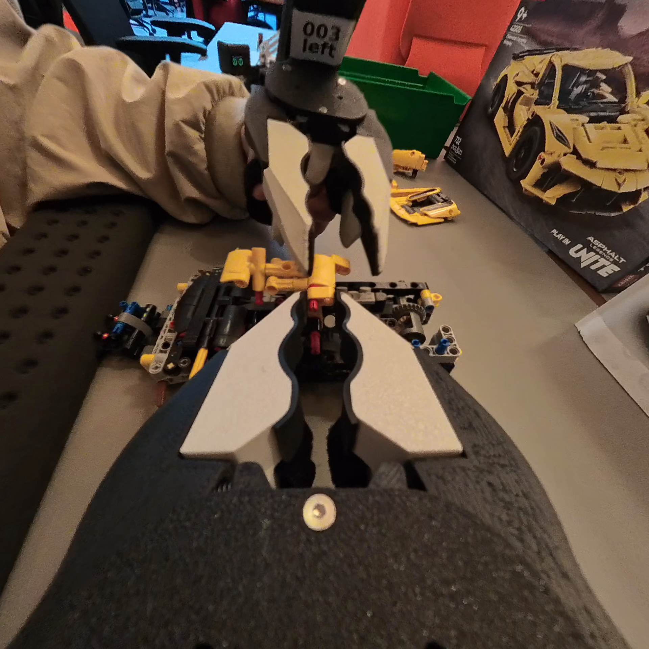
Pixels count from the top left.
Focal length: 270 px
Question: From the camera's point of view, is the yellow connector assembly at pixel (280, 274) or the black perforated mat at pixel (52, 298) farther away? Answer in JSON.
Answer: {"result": "black perforated mat"}

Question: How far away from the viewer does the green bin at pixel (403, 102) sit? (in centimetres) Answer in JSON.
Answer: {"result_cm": 46}

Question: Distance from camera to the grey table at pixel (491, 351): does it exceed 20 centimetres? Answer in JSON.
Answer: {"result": true}

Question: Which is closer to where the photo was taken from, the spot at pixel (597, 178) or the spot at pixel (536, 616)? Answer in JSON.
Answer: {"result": "spot at pixel (536, 616)"}

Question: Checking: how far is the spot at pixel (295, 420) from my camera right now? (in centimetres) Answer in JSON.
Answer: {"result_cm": 8}

